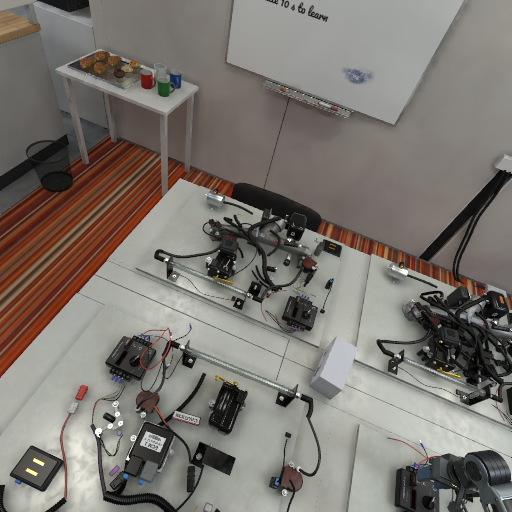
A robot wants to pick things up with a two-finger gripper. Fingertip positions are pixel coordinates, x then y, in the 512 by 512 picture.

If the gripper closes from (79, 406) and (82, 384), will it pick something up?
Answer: No

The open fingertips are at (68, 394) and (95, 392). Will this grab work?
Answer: Yes

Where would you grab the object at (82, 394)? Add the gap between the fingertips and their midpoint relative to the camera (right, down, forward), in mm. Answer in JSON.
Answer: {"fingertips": [[73, 391], [90, 394]], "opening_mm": 49, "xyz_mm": [-530, 417, 1014]}

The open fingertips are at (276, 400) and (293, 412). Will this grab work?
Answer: No

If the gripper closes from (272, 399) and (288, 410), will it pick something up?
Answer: No

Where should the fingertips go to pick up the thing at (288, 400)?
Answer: [[289, 407], [294, 381]]

